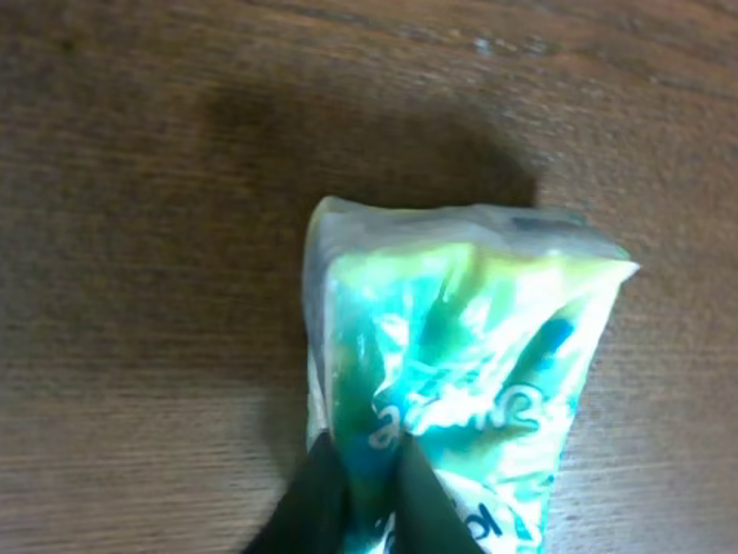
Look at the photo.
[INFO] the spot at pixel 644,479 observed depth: 14.6 centimeters
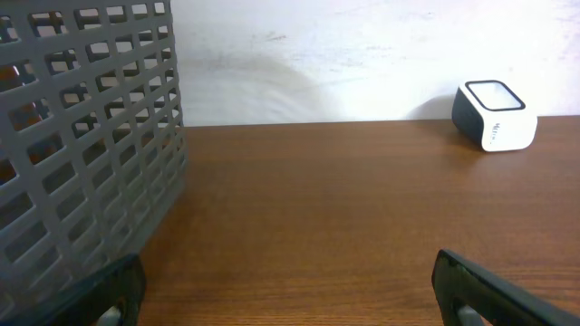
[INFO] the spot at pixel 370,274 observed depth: 29.4 centimeters
